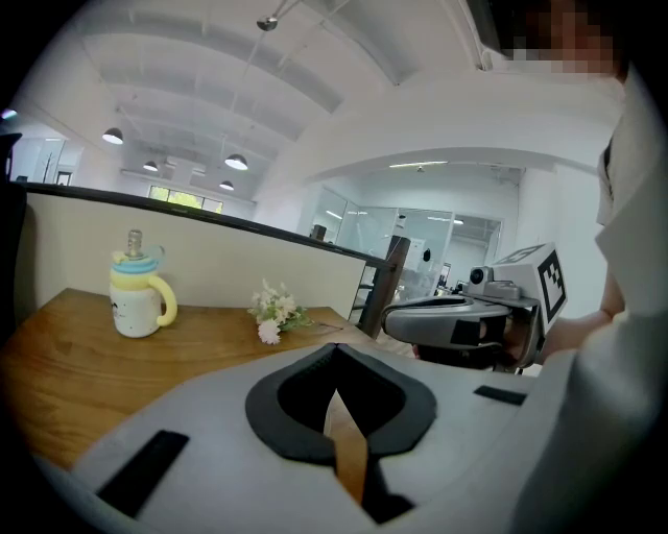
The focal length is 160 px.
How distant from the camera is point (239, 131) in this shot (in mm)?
2905

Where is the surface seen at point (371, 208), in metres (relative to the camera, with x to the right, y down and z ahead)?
(0.943, -1.539, 3.942)

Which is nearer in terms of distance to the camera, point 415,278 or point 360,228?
point 415,278

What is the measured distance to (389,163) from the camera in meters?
1.66

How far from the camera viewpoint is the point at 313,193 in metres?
3.29

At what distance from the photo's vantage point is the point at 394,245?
1413mm

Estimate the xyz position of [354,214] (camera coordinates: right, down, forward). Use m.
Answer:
(0.528, -1.435, 4.182)

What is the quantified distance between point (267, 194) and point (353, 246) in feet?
9.80

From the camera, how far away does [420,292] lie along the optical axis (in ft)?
9.81

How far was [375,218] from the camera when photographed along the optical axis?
3.85 metres

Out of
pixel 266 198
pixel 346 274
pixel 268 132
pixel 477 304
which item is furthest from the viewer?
pixel 266 198

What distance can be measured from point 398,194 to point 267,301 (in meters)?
3.80

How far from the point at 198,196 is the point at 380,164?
228.01 inches

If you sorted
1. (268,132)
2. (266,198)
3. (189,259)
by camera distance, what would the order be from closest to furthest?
(189,259)
(268,132)
(266,198)

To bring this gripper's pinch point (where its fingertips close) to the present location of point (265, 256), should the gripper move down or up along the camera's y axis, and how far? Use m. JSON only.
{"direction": "up", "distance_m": 0.090}

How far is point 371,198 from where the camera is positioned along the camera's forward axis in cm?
386.8

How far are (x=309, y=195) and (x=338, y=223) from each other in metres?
1.14

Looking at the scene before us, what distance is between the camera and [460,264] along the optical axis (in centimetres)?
334.3

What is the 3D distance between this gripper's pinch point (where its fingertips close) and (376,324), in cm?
154.1

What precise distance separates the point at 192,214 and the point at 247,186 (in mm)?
5911

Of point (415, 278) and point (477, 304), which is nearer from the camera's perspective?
point (477, 304)

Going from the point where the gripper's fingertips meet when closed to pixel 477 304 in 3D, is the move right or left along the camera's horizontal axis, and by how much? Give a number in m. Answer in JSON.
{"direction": "right", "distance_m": 0.116}

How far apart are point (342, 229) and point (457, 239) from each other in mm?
3016

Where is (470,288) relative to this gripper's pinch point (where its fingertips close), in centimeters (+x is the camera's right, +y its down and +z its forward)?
(14.2, -2.9, 3.3)

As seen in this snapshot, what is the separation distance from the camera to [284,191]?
3571 mm

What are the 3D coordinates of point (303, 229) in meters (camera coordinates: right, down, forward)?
(-0.688, -0.791, 3.315)

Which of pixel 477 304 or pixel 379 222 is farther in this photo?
pixel 379 222
